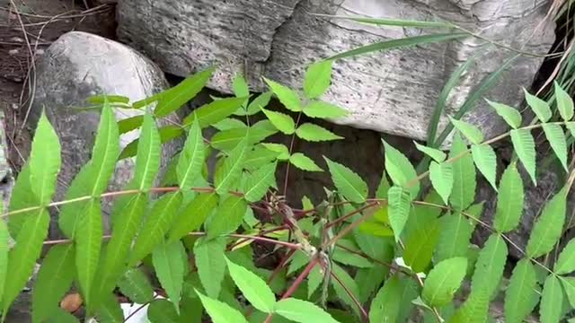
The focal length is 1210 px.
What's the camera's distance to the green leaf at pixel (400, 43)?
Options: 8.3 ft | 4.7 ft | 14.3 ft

4.7 ft

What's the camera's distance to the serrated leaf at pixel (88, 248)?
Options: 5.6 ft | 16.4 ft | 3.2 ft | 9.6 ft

3.2 ft

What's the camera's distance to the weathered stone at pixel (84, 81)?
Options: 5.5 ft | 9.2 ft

5.5 ft

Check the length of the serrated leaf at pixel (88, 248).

0.3 ft

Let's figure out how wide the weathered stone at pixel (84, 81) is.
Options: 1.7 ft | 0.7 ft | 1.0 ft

0.7 ft

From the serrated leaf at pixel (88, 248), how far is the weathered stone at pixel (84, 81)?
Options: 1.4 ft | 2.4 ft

2.4 ft

